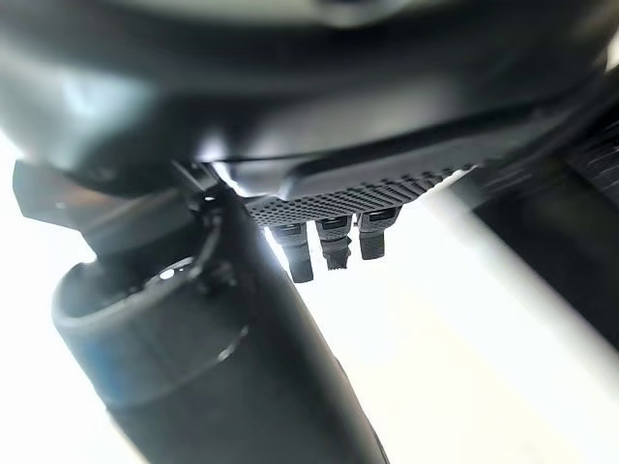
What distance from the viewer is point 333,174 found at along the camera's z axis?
0.07 m

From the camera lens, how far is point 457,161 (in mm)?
69

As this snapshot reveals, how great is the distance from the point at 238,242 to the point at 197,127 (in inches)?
0.88

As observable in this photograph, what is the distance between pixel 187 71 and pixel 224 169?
0.066 ft

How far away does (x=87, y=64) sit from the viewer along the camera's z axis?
0.133 ft

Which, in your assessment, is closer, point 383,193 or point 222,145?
point 222,145

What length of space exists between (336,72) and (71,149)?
0.04 meters

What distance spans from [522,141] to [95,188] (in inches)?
3.41

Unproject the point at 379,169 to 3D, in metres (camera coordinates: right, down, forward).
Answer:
(0.017, -0.017, 0.068)

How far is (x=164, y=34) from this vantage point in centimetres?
4.0

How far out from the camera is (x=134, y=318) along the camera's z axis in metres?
0.05

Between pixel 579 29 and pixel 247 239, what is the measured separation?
0.225 feet

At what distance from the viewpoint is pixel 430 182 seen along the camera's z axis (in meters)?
0.08

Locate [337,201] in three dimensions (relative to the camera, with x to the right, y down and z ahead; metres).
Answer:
(0.009, -0.012, 0.089)

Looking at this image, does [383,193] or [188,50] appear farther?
[383,193]

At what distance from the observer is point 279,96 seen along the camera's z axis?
0.159 ft

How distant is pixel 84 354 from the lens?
0.161 feet

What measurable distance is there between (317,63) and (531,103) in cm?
4.3

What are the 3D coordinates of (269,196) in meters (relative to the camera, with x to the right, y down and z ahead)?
(-0.011, -0.013, 0.082)

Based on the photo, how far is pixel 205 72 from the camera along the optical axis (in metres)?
0.04
